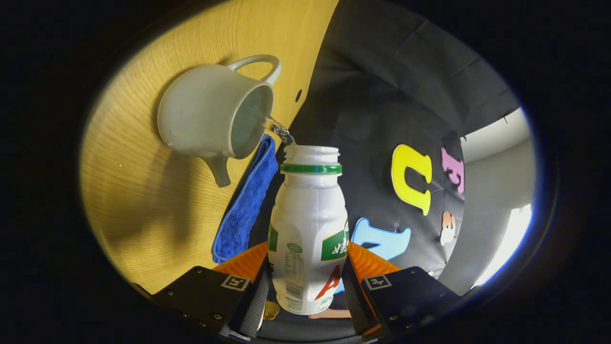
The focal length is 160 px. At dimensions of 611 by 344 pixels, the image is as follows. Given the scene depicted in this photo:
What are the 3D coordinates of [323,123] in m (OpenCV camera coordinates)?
(0.070, -0.234, 0.576)

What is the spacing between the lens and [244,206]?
31.6 cm

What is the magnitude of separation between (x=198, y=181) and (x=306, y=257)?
0.608ft

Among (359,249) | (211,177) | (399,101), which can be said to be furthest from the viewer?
(399,101)

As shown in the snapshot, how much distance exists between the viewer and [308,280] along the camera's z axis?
0.260ft

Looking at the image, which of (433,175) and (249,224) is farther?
(433,175)

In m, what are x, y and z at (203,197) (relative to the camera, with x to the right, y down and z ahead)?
(-0.162, 0.039, 0.200)

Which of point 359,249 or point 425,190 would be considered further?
point 425,190

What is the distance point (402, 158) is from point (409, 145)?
11.3cm

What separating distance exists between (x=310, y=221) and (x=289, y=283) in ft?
0.207

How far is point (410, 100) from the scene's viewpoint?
0.548 m

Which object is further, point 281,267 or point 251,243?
point 251,243

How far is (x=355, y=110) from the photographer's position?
1.854 feet

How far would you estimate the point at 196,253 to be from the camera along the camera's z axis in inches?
7.87

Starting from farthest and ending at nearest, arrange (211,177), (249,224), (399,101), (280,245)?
(399,101) → (249,224) → (211,177) → (280,245)

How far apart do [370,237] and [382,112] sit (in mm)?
582

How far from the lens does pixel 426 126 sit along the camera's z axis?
0.581m

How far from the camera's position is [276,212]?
89 millimetres

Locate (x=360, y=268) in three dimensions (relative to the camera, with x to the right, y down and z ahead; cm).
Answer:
(3.7, 7.2, 8.2)

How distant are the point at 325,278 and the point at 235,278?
0.195 feet

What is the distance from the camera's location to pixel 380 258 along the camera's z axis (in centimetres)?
9.1

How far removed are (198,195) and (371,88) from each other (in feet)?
2.465

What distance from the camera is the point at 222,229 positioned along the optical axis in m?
0.274
